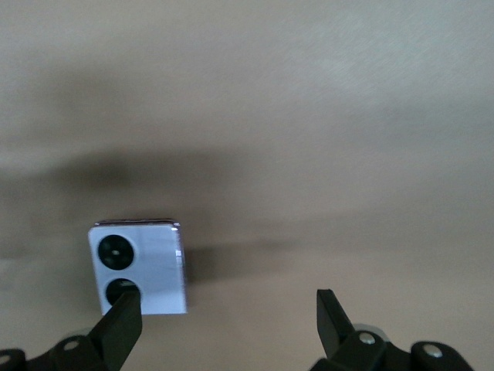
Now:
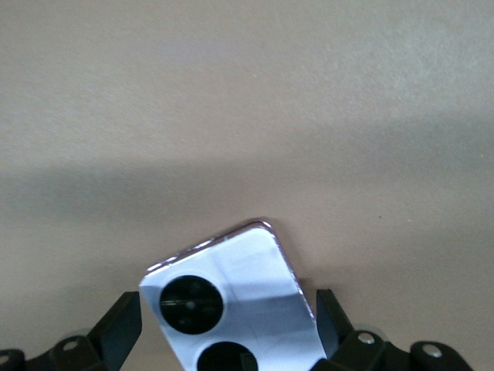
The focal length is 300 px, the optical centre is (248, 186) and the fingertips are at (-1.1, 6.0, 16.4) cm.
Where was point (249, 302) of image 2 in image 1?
[153, 261]
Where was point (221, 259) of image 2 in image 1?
[143, 234]
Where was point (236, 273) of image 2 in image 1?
[149, 245]
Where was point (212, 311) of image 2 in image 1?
[127, 260]
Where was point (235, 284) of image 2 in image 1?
[146, 251]
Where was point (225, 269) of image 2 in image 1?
[143, 240]
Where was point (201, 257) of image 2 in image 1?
[132, 229]
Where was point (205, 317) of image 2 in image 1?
[121, 262]
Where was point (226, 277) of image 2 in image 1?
[142, 245]
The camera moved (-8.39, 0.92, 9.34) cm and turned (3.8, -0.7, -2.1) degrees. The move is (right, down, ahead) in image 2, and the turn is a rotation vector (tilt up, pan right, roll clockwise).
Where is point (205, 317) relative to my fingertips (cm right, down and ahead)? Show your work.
Match in image 1: (121, 262)
Lens distortion: small
Corrected for the turn = (121, 262) rotated by (-3.8, 0.7, 2.1) degrees = (120, 278)
Disparity in x = 120 - 205 = -85 px
Pixels from centre = 120 - 248 = -128 px
Depth = (focal length · move right - pixels from centre · move ahead) / disparity = (300 · (-8.39) - (-128) · 9.34) / (-85) = (-2517 - (-1195.52)) / (-85) = -1321.48 / (-85) = 15.5 cm
Right of the camera = (x - centre x) · depth / focal length = (205 - 248) · 15.5 / 300 = -2.2 cm
Down from the camera = (y - centre y) · depth / focal length = (317 - 186) · 15.5 / 300 = 6.8 cm
From the fingertips = (right, down, depth) - fingertips = (-2.2, 6.8, 15.5) - (-1.1, 6.0, 16.4) = (-1.1, 0.8, -0.9) cm
If I closed now, would that point be between the fingertips? yes
